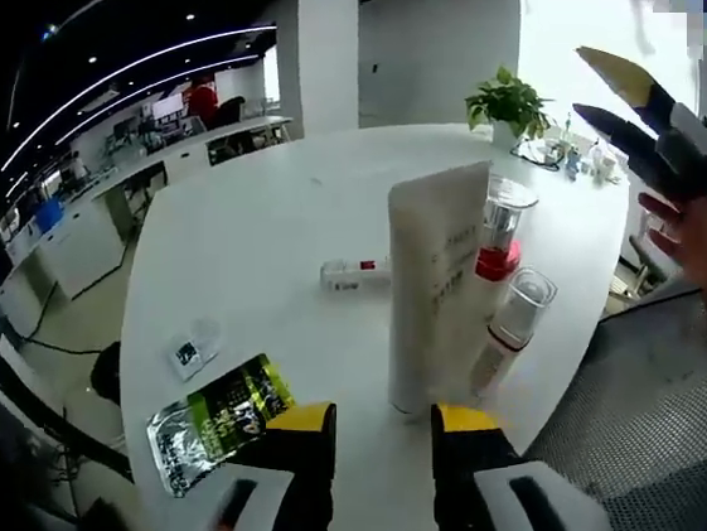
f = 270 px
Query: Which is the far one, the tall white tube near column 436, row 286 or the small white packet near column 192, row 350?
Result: The small white packet
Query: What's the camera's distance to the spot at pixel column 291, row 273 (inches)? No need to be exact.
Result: 13 in
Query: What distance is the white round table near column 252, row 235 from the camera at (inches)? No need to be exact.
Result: 17 in
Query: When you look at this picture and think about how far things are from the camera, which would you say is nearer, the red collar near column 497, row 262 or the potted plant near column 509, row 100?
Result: The red collar
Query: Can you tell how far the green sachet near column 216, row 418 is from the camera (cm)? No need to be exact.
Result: 18 cm
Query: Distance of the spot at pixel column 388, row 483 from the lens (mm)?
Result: 143 mm
